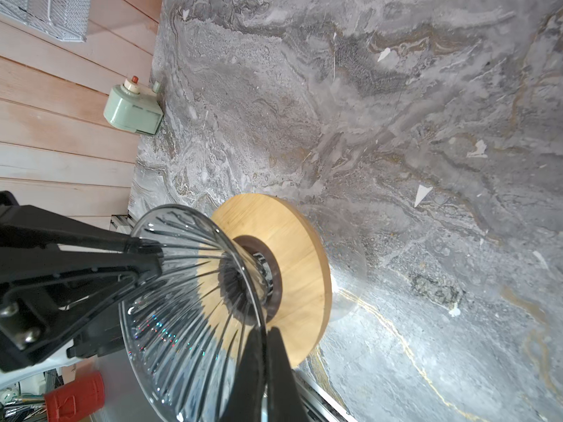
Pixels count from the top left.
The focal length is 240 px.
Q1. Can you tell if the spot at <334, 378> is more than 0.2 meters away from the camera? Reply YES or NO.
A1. YES

